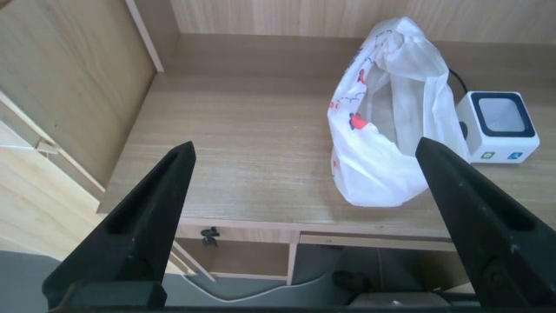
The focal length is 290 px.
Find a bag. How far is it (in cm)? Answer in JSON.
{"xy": [391, 108], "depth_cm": 55.6}
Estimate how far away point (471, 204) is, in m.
0.089
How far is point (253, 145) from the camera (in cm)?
51.3
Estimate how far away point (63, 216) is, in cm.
59.9
